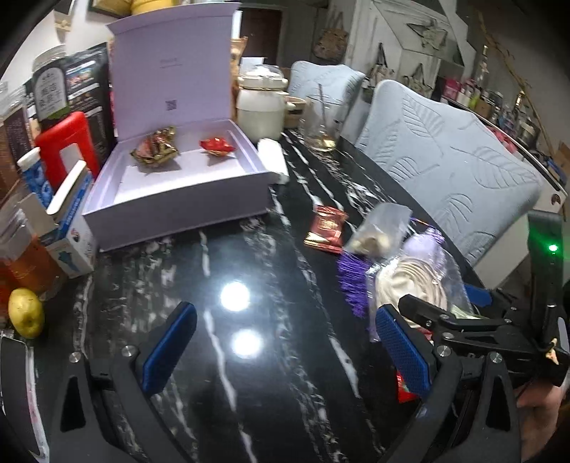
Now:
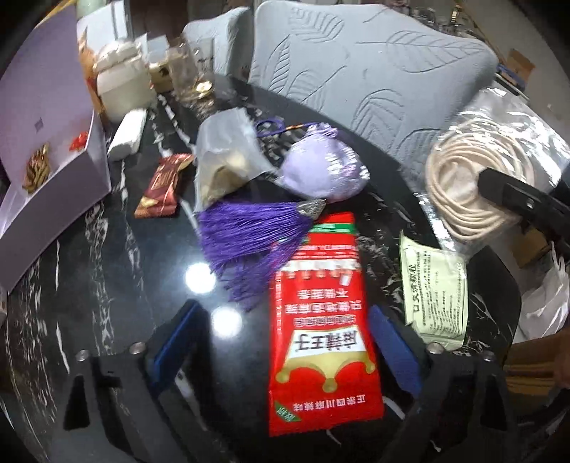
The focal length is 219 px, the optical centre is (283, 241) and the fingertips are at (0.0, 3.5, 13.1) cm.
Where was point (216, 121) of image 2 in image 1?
[386, 211]
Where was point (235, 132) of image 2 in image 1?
[394, 225]
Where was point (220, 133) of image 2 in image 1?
[386, 221]
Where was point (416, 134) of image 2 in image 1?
[475, 235]
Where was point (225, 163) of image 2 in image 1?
[377, 238]
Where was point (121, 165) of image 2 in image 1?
[270, 190]
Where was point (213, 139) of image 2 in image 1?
[381, 223]
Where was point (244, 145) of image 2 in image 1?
[394, 235]
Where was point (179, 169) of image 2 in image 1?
[341, 222]
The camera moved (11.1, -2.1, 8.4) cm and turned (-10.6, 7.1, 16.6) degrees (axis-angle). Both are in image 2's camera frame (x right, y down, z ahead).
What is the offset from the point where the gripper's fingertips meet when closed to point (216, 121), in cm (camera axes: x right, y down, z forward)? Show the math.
In image 1: (386, 211)
Lens distortion: too large to triangulate
Depth by eye ≈ 15.0 cm
Right of the camera ≈ -5.4 cm
Down from the camera ≈ -9.6 cm
From the fingertips = (right, down, depth) − fingertips = (-5.4, -9.6, 15.0) − (0.0, 3.5, 13.1) = (-5.4, -13.1, 1.9) cm
If I closed now, would that point be between the fingertips? no
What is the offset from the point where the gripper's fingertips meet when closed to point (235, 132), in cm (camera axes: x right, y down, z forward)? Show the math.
In image 1: (394, 225)
Lens distortion: too large to triangulate
Depth by eye ≈ 14.9 cm
Right of the camera ≈ -3.7 cm
Down from the camera ≈ -8.3 cm
From the fingertips = (right, down, depth) − fingertips = (-3.7, -8.3, 14.9) − (0.0, 3.5, 13.1) = (-3.7, -11.8, 1.8) cm
If I closed now, would that point be between the fingertips? no
